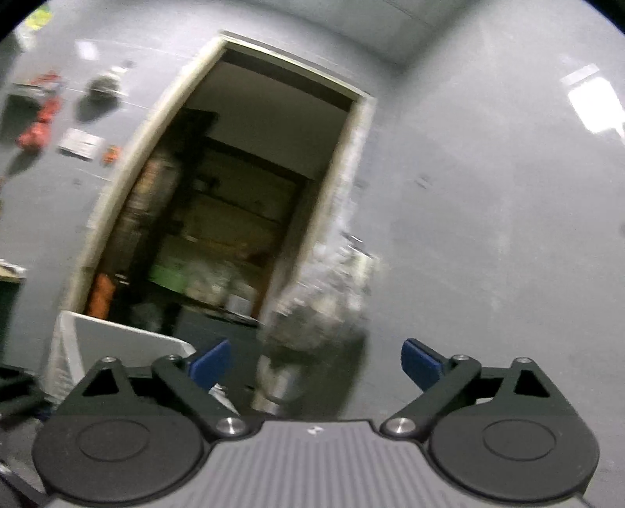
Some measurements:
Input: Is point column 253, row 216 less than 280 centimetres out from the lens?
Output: yes
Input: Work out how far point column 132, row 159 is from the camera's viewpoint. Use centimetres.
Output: roughly 77.9 centimetres
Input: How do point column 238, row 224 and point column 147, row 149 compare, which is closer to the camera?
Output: point column 147, row 149
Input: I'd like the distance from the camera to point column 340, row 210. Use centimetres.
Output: roughly 99.9 centimetres
